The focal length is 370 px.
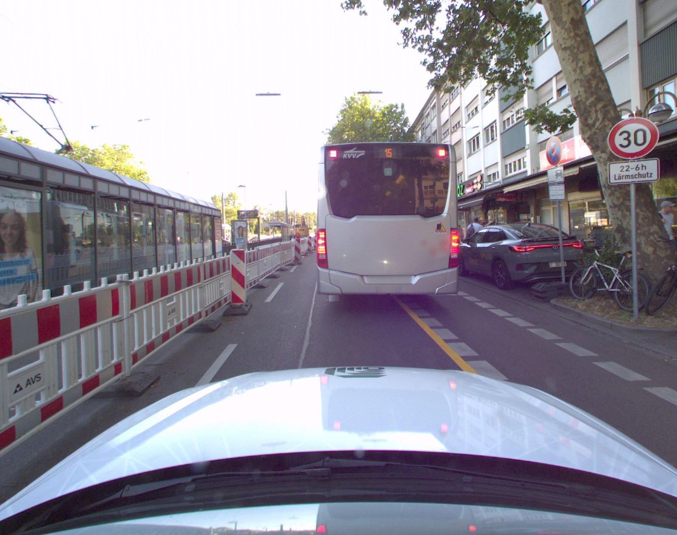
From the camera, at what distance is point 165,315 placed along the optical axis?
15.4 feet

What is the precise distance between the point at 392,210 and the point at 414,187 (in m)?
0.56

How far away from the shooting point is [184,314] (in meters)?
5.30

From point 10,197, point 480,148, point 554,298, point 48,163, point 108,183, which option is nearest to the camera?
point 10,197

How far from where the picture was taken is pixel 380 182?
6.24m

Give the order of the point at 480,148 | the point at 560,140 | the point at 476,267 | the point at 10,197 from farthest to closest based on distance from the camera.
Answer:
the point at 480,148, the point at 476,267, the point at 560,140, the point at 10,197

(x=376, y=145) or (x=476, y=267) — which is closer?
(x=376, y=145)

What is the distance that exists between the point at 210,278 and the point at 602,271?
6.93 meters

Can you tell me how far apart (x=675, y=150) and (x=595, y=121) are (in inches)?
292

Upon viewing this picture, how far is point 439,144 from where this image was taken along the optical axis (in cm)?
624

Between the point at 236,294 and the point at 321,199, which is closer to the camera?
the point at 321,199

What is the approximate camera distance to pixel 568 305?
6.51 metres

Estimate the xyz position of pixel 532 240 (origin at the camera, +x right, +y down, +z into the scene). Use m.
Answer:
(4.47, -0.63, 8.24)

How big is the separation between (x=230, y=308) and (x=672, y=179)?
620 inches

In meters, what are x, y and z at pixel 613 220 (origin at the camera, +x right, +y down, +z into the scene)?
(4.46, -0.75, 5.73)

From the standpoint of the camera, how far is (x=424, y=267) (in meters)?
6.35

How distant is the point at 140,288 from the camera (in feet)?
13.3

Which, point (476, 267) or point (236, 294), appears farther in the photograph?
point (476, 267)

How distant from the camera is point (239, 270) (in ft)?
23.7

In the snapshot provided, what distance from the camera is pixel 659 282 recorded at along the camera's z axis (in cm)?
544

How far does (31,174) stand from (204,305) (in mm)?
3351

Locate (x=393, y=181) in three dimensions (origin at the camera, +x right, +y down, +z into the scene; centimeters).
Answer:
(96, -148, 620)

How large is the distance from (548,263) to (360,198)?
4843mm
